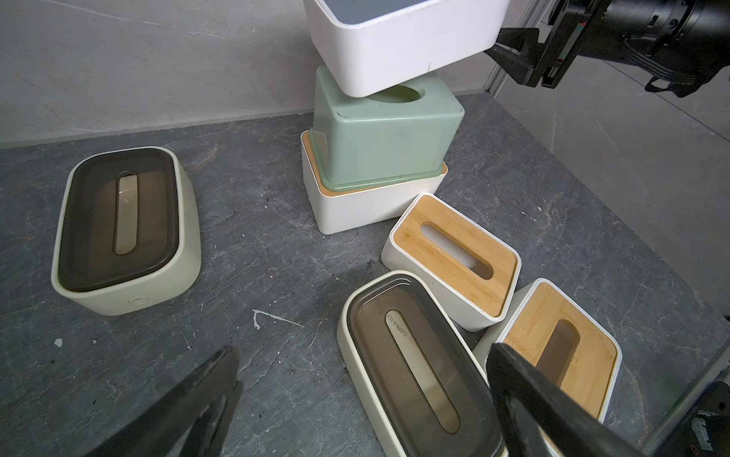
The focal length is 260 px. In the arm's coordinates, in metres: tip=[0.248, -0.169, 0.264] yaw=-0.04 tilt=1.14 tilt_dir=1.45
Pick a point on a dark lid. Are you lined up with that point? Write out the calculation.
Dark lid: at (120, 218)
Spot straight below the gripper: (329, 409)
Gap right in the image ~ -0.266 m
Gap up in the image ~ 0.168 m
Image right, in the arm's axes = (cos(yaw), sin(yaw)) = (cos(-0.04), sin(-0.04)) = (0.999, -0.040)
Image up, in the arm's axes = (-sin(yaw), cos(yaw)) = (0.040, 0.999)
Move = gap right * image right + gap up * image up = -0.266 * (0.999, -0.040) + 0.168 * (0.040, 0.999) = (-0.259, 0.178) m
New position = tip + move = (0.248, -0.169) + (-0.259, 0.178) = (-0.011, 0.009) m
Distance to move = sqrt((-0.259)**2 + 0.178**2) = 0.314 m
Lined up (within 0.02 m)? 0.314 >= 0.02, so no
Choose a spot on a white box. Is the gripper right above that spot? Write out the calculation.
White box: at (381, 43)
Spot straight below the gripper: (329, 409)
Gap right in the image ~ 0.012 m
Gap up in the image ~ 0.225 m
Image right, in the arm's axes = (cos(yaw), sin(yaw)) = (cos(-0.04), sin(-0.04)) = (0.999, -0.040)
Image up, in the arm's axes = (-sin(yaw), cos(yaw)) = (0.040, 0.999)
Move = gap right * image right + gap up * image up = 0.012 * (0.999, -0.040) + 0.225 * (0.040, 0.999) = (0.021, 0.224) m
New position = tip + move = (0.248, -0.169) + (0.021, 0.224) = (0.269, 0.055) m
Distance to move = sqrt(0.021**2 + 0.224**2) = 0.225 m
Lined up (within 0.02 m)? 0.225 >= 0.02, so no
